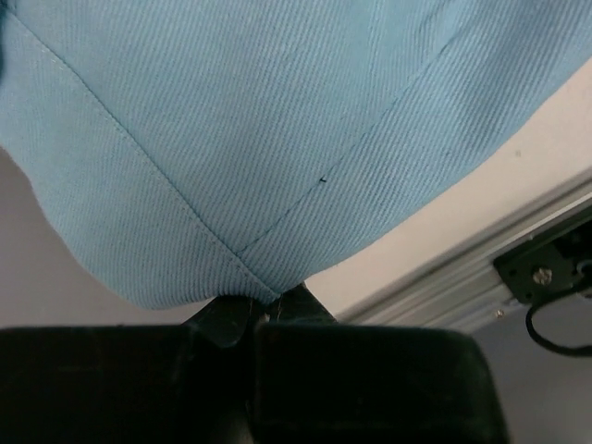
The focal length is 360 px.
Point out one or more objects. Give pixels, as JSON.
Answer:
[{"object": "trousers", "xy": [268, 157]}]

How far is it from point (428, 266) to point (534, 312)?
135mm

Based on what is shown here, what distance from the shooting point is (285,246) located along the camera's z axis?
3.84 inches

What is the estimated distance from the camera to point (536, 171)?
250mm

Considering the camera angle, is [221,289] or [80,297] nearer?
[221,289]

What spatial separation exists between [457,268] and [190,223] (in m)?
0.266

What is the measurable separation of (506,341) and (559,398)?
4.52 inches

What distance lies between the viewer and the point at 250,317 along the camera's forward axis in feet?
0.277

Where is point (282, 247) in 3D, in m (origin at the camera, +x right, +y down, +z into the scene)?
(-0.002, 0.006, 0.098)

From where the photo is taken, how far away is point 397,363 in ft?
0.105

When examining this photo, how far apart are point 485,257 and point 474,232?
0.032 metres

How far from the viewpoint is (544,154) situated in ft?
0.795

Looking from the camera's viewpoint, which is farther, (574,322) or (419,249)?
(574,322)

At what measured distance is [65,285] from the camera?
24.6 cm

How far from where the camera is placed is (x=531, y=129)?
0.231 m

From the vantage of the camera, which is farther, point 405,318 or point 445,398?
point 405,318

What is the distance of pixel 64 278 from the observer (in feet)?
0.810

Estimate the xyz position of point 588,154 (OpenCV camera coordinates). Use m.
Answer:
(0.204, -0.048, 0.245)
